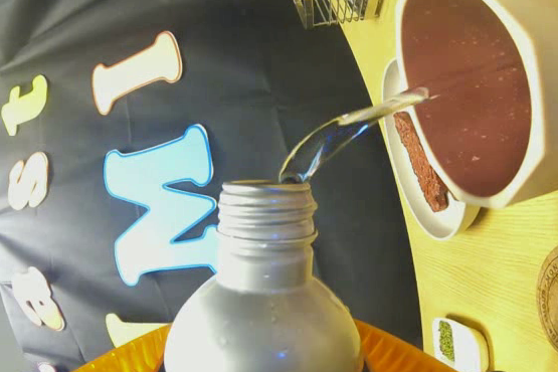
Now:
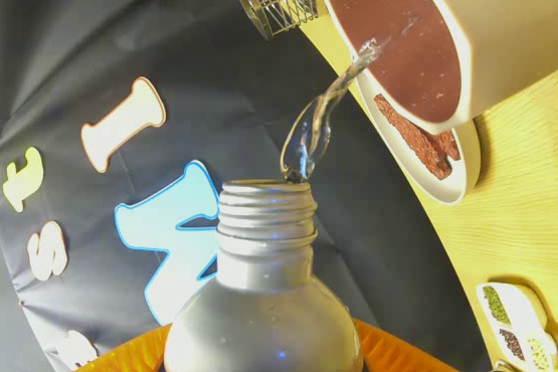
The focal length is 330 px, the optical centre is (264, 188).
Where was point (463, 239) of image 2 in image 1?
[435, 270]
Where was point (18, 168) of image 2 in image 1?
[22, 93]
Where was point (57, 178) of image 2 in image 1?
[58, 110]
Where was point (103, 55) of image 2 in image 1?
[135, 2]
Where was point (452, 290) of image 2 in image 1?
[411, 314]
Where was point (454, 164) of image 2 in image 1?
[453, 203]
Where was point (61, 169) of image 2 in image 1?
[64, 102]
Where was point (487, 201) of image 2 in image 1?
[471, 246]
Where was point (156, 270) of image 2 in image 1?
[132, 224]
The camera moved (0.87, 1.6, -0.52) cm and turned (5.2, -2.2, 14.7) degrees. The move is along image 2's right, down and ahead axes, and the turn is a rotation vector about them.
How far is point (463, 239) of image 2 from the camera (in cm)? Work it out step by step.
Same point in image 1: (435, 270)
Lens distortion: too large to triangulate
Estimated depth ≈ 32.5 cm
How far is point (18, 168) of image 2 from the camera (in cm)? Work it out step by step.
Same point in image 1: (22, 93)
Lens distortion: too large to triangulate
Estimated depth ≈ 96.3 cm
